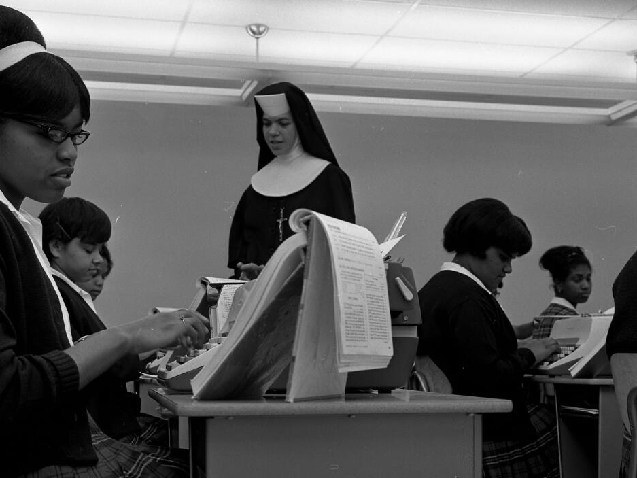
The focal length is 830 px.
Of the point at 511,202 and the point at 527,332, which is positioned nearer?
the point at 527,332

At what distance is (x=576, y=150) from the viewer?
21.8ft

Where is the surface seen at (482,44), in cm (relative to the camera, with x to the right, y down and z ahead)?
(106, -126, 537)

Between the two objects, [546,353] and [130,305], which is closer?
[546,353]

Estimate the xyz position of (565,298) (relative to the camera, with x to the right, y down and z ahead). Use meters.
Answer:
(1.39, 0.33, 4.70)

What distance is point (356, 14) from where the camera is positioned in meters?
4.93

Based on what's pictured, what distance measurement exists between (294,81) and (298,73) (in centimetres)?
12

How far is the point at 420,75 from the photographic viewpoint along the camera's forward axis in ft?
17.4

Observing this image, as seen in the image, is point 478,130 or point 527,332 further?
point 478,130

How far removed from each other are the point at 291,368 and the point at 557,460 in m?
2.05

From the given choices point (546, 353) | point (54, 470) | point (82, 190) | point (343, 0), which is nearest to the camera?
point (54, 470)

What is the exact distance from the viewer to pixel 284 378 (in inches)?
57.2

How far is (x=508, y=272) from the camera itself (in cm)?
314

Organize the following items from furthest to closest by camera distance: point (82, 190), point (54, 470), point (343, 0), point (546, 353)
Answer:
point (82, 190)
point (343, 0)
point (546, 353)
point (54, 470)

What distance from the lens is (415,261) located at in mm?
6470

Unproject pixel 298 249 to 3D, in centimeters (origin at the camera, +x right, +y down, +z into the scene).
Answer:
(-3, 2, 123)

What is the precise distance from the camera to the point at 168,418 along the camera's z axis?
2483 mm

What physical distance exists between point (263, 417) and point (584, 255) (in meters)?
4.14

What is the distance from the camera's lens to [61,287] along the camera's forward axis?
238 centimetres

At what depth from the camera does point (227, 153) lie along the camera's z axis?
6.14 m

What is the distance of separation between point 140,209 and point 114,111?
723 mm

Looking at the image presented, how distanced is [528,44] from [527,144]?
1402 millimetres

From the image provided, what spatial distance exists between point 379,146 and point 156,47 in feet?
6.36
